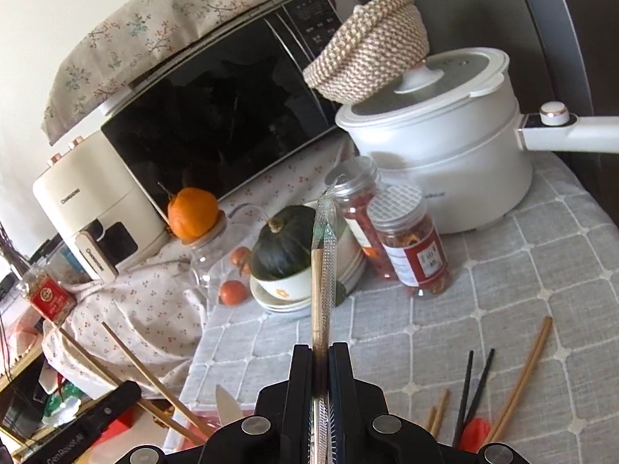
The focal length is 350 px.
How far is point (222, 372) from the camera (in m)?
0.454
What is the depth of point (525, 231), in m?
0.373
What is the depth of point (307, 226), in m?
0.437
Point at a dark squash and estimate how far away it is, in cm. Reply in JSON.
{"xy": [281, 249], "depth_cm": 43.2}
